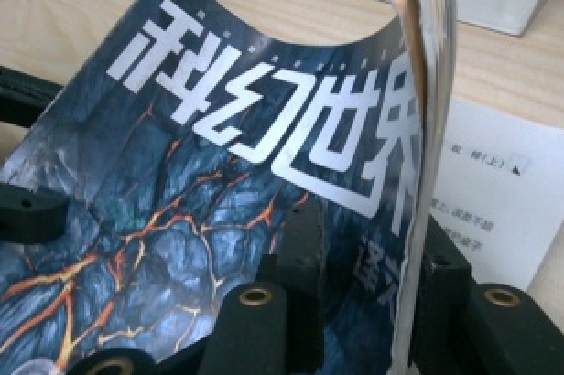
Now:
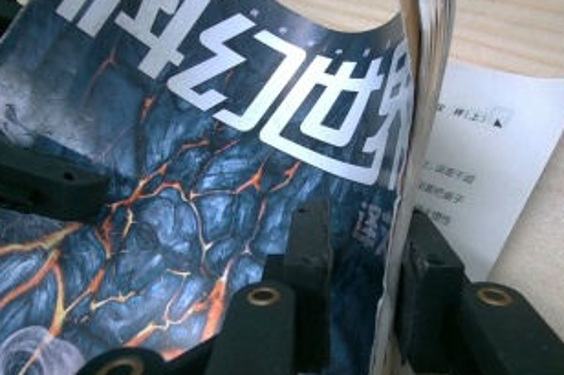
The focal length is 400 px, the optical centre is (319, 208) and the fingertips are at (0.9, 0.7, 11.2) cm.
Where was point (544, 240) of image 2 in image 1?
[563, 296]
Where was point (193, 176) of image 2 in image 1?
[205, 209]
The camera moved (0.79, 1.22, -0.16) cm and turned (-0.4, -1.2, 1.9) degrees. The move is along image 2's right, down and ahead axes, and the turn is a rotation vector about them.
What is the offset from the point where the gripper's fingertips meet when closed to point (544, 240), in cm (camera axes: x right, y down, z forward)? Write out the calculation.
Match in image 1: (563, 296)
Lens distortion: small
Without the rotation = (563, 296) rotated by (0.4, 1.2, -1.9) degrees = (577, 286)
Shift in y = 286 - 240 = 46 px
Pixels from centre = 286 - 208 = 78 px
Depth = (focal length · move down - pixels from centre · move ahead) / shift = (400 · 1.22 - 78 · (-0.16)) / 46 = (488 - (-12.48)) / 46 = 500.48 / 46 = 10.9 cm
Right of the camera = (x - centre x) · depth / focal length = (544 - 319) · 10.9 / 400 = 6.1 cm
Down from the camera = (y - centre y) · depth / focal length = (240 - 208) · 10.9 / 400 = 0.9 cm
From the fingertips = (right, down, depth) - fingertips = (6.1, 0.9, 10.9) - (0.9, 0.7, 11.2) = (5.2, 0.2, -0.3) cm
If I closed now, would that point be between the fingertips? no
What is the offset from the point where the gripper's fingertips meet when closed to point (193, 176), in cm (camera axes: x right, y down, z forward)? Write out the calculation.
Match in image 1: (205, 209)
Lens distortion: small
Without the rotation = (205, 209) rotated by (0.4, 1.2, -1.9) degrees = (214, 210)
Shift in y = 210 - 176 = 34 px
Pixels from centre = 210 - 208 = 2 px
Depth = (focal length · move down - pixels from centre · move ahead) / shift = (400 · 1.22 - 2 · (-0.16)) / 34 = (488 - (-0.32)) / 34 = 488.32 / 34 = 14.4 cm
Right of the camera = (x - centre x) · depth / focal length = (193 - 319) · 14.4 / 400 = -4.5 cm
Down from the camera = (y - centre y) · depth / focal length = (176 - 208) · 14.4 / 400 = -1.2 cm
From the fingertips = (right, down, depth) - fingertips = (-4.5, -1.2, 14.4) - (0.9, 0.7, 11.2) = (-5.4, -1.9, 3.2) cm
If I closed now, would that point be between the fingertips? no
